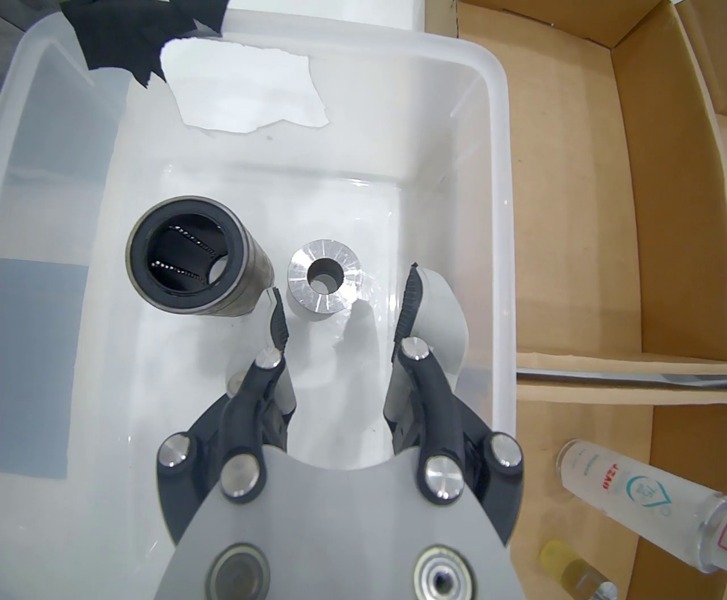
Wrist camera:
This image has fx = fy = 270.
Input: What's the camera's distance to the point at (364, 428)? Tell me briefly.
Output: It's 18.2 cm away.
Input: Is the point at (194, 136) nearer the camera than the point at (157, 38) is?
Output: no
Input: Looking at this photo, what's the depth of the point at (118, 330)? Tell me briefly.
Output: About 16.8 cm from the camera.
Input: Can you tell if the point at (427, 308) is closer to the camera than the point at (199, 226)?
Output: yes
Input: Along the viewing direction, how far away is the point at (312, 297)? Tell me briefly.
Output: It's roughly 13.5 cm from the lens.
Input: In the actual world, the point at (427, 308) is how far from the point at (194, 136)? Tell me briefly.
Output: About 17.1 cm, straight-line.
